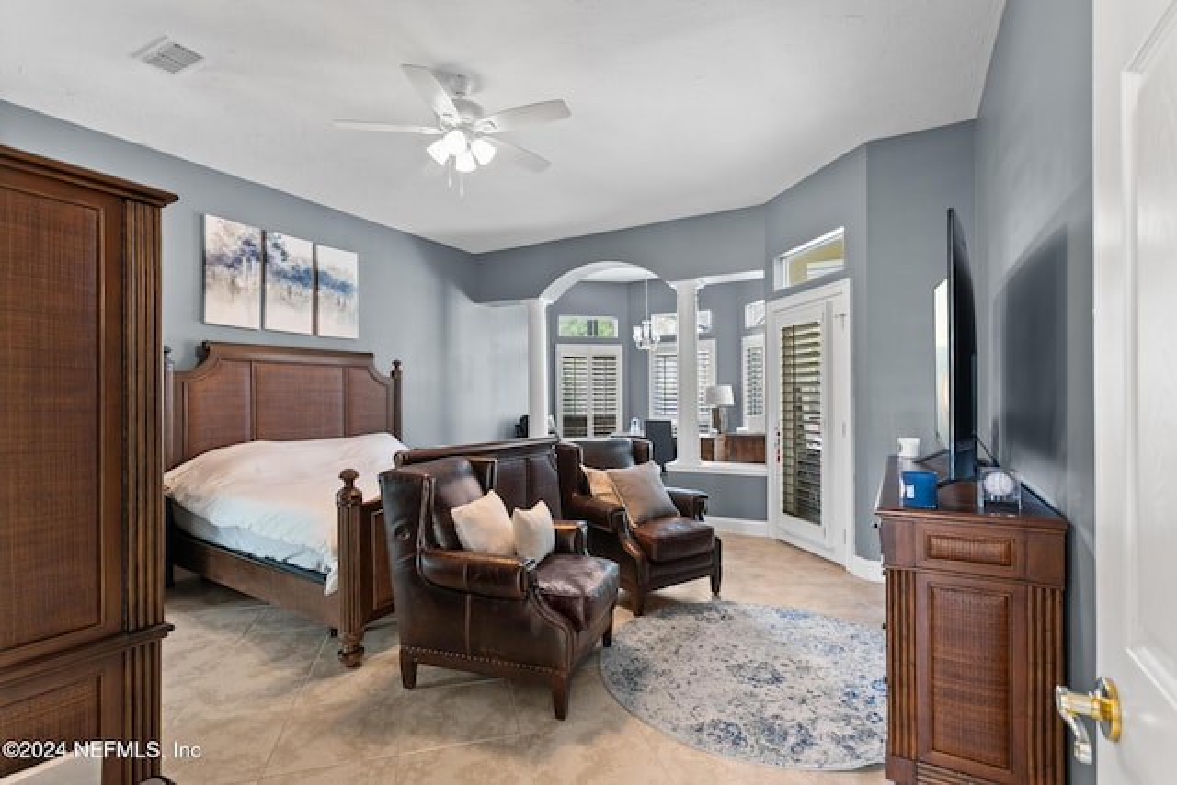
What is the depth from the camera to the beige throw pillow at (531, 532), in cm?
264.8
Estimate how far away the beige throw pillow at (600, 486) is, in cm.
372.5
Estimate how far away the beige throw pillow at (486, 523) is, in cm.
257.2
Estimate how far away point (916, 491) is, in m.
1.713
